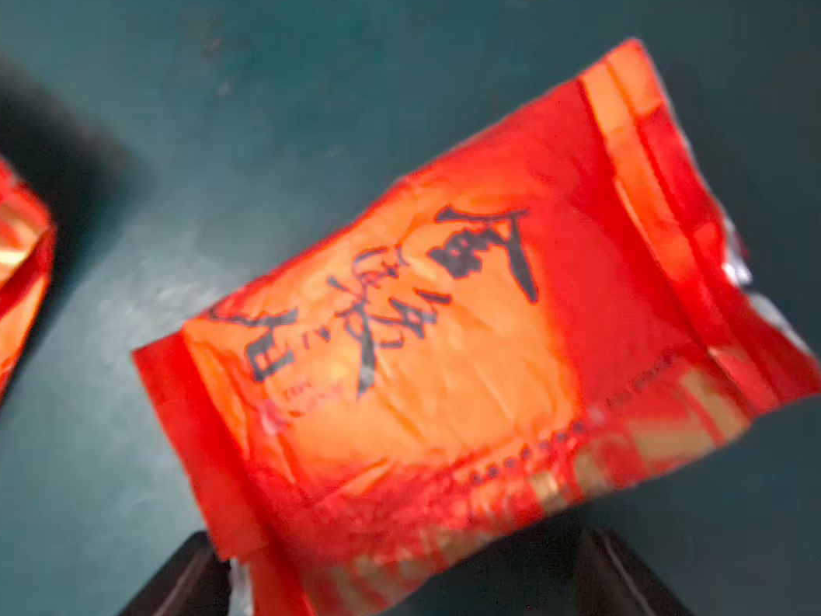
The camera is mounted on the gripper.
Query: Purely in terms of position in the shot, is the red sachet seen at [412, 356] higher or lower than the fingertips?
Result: Higher
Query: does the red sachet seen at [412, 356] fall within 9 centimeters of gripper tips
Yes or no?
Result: Yes
